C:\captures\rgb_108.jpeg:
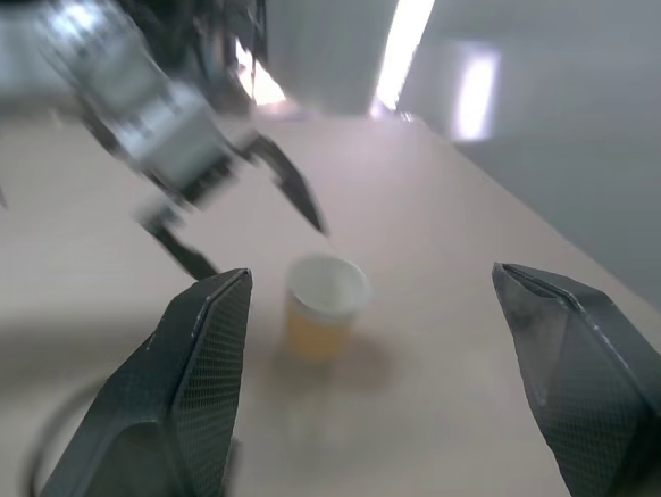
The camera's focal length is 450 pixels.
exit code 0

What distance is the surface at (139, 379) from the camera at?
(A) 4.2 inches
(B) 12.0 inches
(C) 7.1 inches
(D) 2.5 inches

(D) 2.5 inches

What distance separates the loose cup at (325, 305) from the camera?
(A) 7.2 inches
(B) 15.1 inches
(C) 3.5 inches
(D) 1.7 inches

(B) 15.1 inches

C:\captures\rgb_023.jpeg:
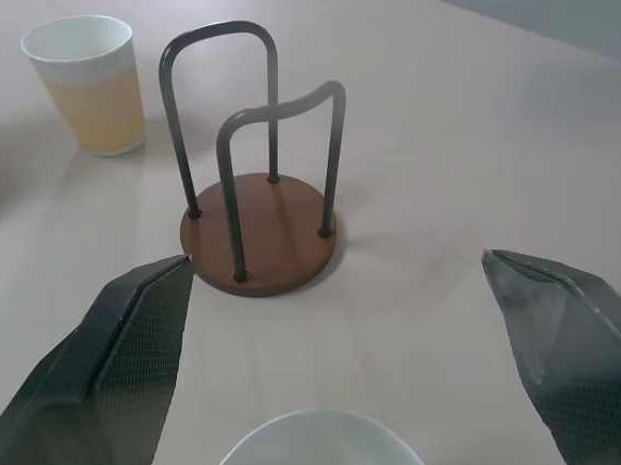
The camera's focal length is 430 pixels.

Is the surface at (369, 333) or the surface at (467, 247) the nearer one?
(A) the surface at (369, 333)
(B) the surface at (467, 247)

(A) the surface at (369, 333)

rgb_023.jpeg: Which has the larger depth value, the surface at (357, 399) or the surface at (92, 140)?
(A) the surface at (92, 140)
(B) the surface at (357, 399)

(A) the surface at (92, 140)

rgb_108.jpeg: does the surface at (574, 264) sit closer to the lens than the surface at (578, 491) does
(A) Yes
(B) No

(B) No

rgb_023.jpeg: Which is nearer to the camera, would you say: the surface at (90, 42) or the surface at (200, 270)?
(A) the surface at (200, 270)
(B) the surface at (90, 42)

(A) the surface at (200, 270)

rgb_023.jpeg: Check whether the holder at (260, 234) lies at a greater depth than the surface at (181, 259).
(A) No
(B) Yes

(B) Yes

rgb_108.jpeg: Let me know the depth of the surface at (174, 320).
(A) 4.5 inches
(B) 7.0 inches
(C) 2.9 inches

(C) 2.9 inches

